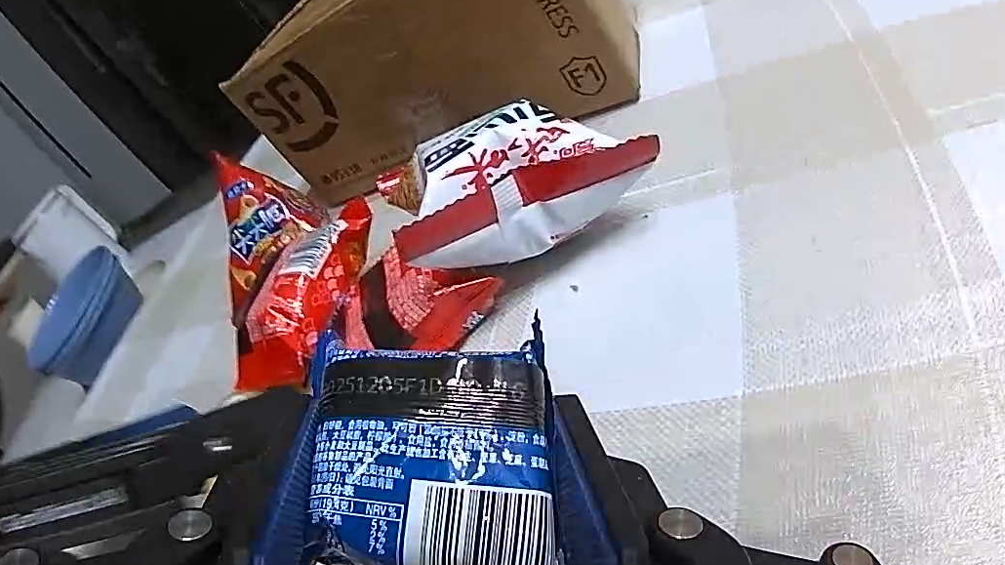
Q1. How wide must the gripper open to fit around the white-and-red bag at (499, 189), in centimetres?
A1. About 5.0 centimetres.

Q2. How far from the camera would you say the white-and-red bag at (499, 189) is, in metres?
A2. The camera is 0.192 metres from the white-and-red bag at (499, 189).

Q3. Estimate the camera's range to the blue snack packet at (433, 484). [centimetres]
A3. That's 9.7 centimetres.

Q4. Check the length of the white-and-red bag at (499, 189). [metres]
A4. It's 0.080 metres long.

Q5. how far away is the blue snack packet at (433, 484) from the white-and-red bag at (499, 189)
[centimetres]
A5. Around 11.5 centimetres.

